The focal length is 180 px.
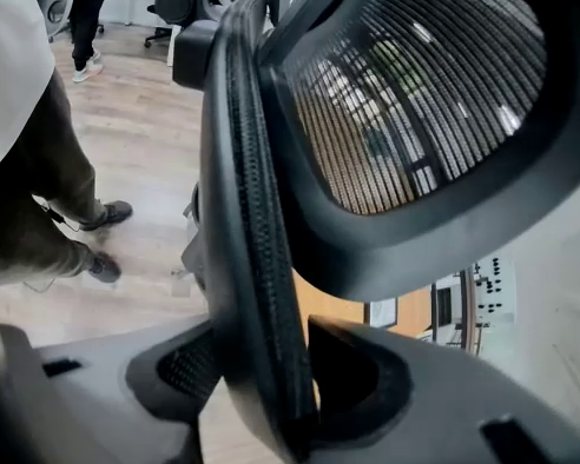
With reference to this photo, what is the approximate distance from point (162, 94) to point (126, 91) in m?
0.316

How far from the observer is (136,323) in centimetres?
68.9

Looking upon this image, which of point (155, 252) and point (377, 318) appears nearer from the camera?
point (377, 318)

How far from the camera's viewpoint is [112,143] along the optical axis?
30.23 inches

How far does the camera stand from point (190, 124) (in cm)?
113.6

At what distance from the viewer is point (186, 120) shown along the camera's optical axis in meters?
1.125

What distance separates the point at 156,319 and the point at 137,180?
0.847 meters

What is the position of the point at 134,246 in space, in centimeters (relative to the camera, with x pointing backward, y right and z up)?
(-77.9, -86.0, -8.8)

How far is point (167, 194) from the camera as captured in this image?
0.951m

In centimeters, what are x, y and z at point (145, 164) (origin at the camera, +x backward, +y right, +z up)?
(-89.2, -92.6, 44.5)

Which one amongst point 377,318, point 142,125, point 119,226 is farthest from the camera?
point 142,125

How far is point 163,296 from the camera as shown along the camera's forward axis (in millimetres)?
814

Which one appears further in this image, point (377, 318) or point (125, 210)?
point (125, 210)

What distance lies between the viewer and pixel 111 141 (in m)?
0.763

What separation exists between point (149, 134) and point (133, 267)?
930mm

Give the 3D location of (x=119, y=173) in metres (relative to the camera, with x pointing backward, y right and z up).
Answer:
(-0.783, -1.046, 0.366)

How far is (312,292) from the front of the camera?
0.405m

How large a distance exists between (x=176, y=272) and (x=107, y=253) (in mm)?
413

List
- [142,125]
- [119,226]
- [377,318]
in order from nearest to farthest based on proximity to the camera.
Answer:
[377,318] → [119,226] → [142,125]

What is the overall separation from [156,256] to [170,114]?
43.48 inches

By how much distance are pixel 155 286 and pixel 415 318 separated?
1350 millimetres

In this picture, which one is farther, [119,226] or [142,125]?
[142,125]

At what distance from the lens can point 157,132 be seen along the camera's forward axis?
970 millimetres
